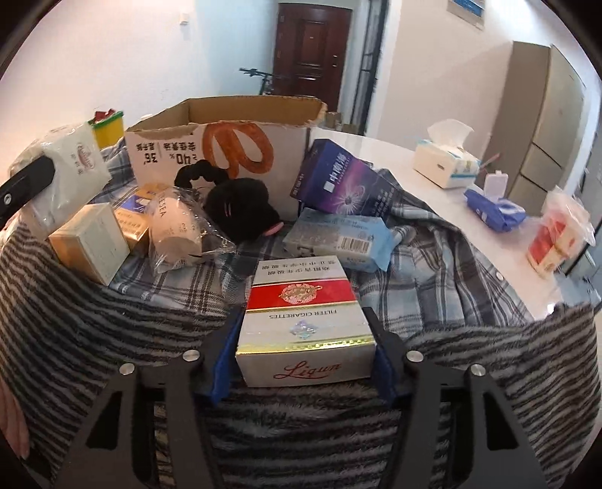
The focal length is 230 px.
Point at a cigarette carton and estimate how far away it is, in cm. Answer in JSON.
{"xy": [304, 312], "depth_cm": 10.1}
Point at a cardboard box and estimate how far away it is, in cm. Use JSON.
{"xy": [225, 139], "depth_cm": 16.9}
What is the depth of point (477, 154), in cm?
131.5
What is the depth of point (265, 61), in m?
2.52
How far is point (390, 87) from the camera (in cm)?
112.8
